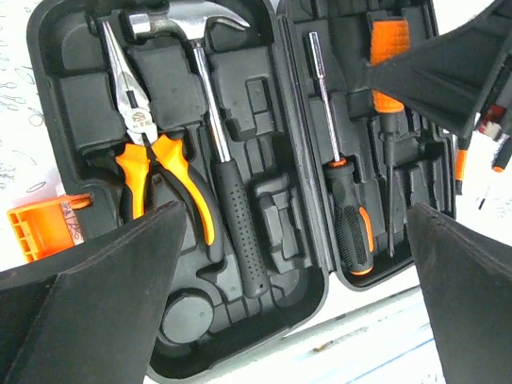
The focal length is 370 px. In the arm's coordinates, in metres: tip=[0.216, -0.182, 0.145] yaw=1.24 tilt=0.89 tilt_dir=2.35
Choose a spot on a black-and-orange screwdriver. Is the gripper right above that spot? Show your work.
Black-and-orange screwdriver: pixel (353, 223)
Where the gripper would land: (213, 174)
Offset right in the image ≈ 0.106 m
Offset up in the image ≈ -0.044 m
Image right, in the arm's axes = (cos(yaw), sin(yaw)) = (cos(1.24), sin(1.24)) = (0.325, 0.946)
Image up, in the arm's axes = (-sin(yaw), cos(yaw)) = (-0.946, 0.325)
Move = offset right × image right + offset up × image up = 0.106 × (0.325, 0.946) + (-0.044) × (-0.946, 0.325) = (0.076, 0.086) m
Target = tip + move = (0.216, -0.182) + (0.076, 0.086) = (0.292, -0.096) m
Distance to move = √(0.076² + 0.086²) = 0.115 m
Lined up (within 0.02 m)? 0.115 ≥ 0.02, so no
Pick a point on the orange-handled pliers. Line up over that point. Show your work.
Orange-handled pliers: pixel (149, 150)
Where the gripper would land: (213, 174)
Offset right in the image ≈ -0.041 m
Offset up in the image ≈ 0.018 m
Image right, in the arm's axes = (cos(yaw), sin(yaw)) = (cos(1.24), sin(1.24)) = (0.325, 0.946)
Image up, in the arm's axes = (-sin(yaw), cos(yaw)) = (-0.946, 0.325)
Move = offset right × image right + offset up × image up = -0.041 × (0.325, 0.946) + 0.018 × (-0.946, 0.325) = (-0.030, -0.033) m
Target = tip + move = (0.216, -0.182) + (-0.030, -0.033) = (0.186, -0.215) m
Distance to move = √((-0.030)² + (-0.033)²) = 0.045 m
Lined up to begin with (within 0.02 m)? 0.045 ≥ 0.02, so no
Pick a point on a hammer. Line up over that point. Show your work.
Hammer: pixel (185, 18)
Where the gripper would land: (213, 174)
Offset right in the image ≈ -0.018 m
Offset up in the image ≈ 0.099 m
Image right, in the arm's axes = (cos(yaw), sin(yaw)) = (cos(1.24), sin(1.24)) = (0.325, 0.946)
Image up, in the arm's axes = (-sin(yaw), cos(yaw)) = (-0.946, 0.325)
Move = offset right × image right + offset up × image up = -0.018 × (0.325, 0.946) + 0.099 × (-0.946, 0.325) = (-0.100, 0.015) m
Target = tip + move = (0.216, -0.182) + (-0.100, 0.015) = (0.116, -0.167) m
Distance to move = √((-0.100)² + 0.015²) = 0.101 m
Lined up to begin with (within 0.02 m)? 0.101 ≥ 0.02, so no
